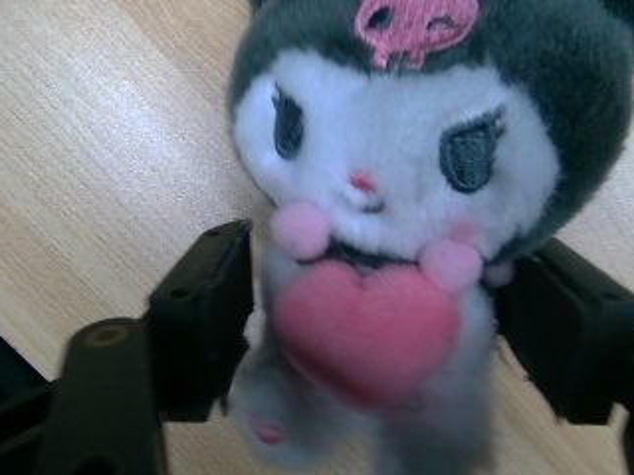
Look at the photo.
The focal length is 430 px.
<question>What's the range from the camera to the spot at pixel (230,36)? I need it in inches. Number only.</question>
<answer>4.5</answer>
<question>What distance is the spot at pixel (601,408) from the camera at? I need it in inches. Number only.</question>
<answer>2.6</answer>
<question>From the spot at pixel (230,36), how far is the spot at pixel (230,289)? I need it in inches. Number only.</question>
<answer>2.8</answer>
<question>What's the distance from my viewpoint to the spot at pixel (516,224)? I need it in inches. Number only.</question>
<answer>2.4</answer>
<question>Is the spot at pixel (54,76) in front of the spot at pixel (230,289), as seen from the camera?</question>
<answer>No</answer>
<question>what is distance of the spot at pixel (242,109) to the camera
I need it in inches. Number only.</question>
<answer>2.8</answer>
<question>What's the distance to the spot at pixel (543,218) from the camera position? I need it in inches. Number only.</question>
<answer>2.4</answer>
